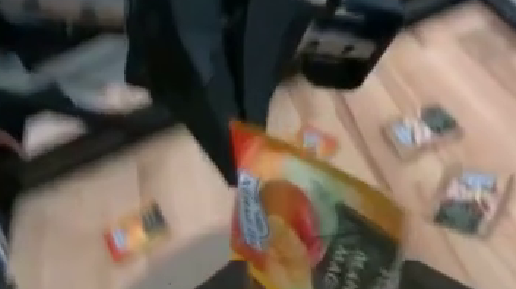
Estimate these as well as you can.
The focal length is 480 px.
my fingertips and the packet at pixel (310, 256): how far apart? 0.027 m
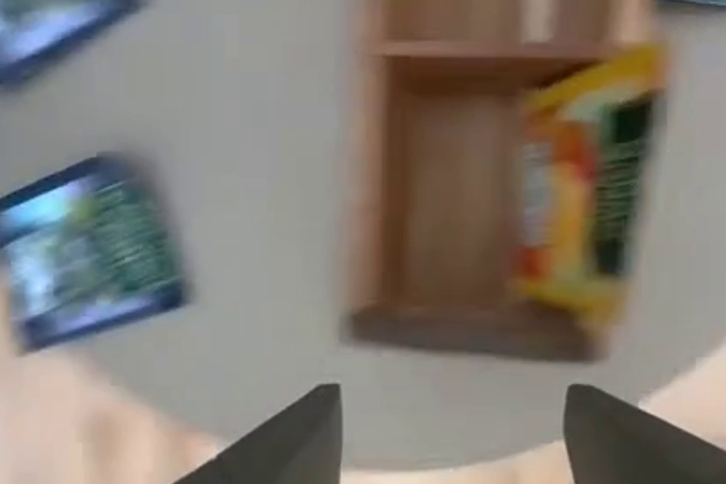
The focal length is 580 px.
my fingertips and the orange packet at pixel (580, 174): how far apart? 0.083 m
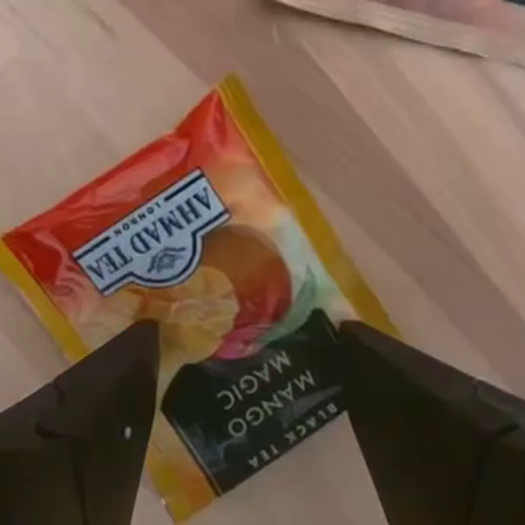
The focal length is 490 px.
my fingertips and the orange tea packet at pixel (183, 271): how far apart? 0.023 m
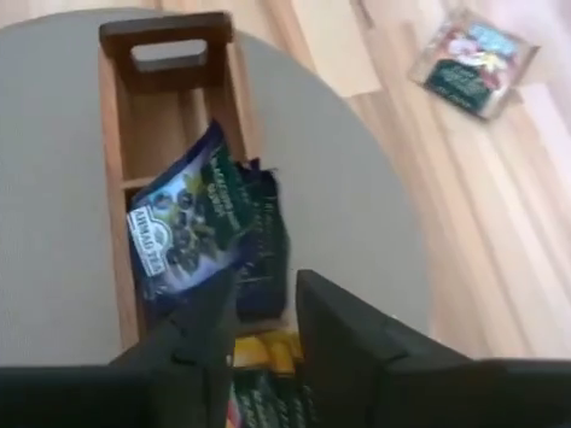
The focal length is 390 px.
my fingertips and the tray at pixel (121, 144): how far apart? 0.127 m
